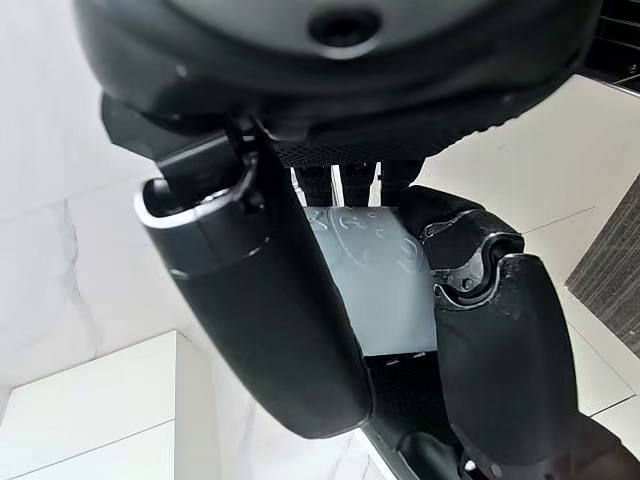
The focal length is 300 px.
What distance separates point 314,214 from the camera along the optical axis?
11.1 centimetres

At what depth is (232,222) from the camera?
0.06 metres

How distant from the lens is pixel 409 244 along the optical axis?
0.10m

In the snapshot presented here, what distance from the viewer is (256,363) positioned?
0.08 meters

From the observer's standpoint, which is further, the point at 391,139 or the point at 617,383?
the point at 617,383

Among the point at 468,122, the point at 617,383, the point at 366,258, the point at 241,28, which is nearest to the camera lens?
the point at 241,28

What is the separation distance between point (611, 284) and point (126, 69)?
1318 millimetres

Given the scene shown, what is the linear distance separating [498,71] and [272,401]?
9.1 cm

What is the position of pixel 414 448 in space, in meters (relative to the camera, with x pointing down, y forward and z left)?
(0.080, 0.123, -0.039)

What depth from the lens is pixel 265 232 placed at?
6.5 centimetres

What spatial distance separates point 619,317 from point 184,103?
1.33 metres

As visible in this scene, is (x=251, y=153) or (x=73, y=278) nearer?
(x=251, y=153)

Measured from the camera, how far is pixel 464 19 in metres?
0.04

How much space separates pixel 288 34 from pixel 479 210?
0.07 meters

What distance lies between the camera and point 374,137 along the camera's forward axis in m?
0.07

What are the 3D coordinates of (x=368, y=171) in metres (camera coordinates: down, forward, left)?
(-0.031, 0.117, -0.020)

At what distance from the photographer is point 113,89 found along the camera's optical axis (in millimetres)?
53
